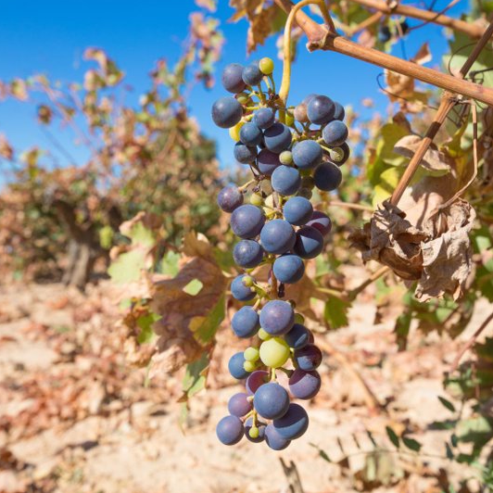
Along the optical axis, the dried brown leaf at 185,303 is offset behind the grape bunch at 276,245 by 0.112 m.
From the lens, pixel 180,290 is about 0.368 m away.
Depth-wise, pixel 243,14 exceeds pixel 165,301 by 0.109 m.
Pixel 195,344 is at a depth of 0.364 m.
